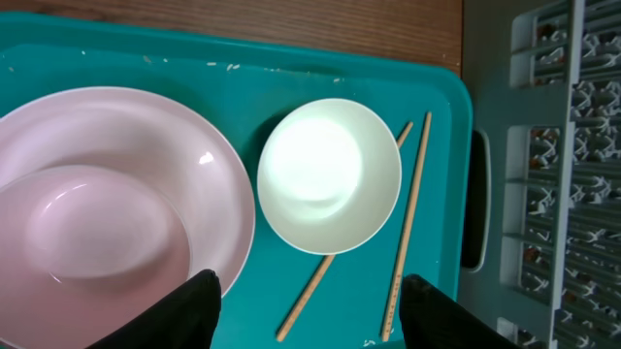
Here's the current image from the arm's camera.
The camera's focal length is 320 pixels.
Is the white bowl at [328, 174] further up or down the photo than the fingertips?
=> up
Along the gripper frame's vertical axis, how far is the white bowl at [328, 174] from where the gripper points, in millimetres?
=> 53 mm down
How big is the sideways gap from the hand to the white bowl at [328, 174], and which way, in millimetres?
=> 15 mm to the right
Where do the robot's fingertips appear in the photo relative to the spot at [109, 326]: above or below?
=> above
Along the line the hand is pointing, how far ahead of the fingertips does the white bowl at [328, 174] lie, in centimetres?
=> 18.6 cm
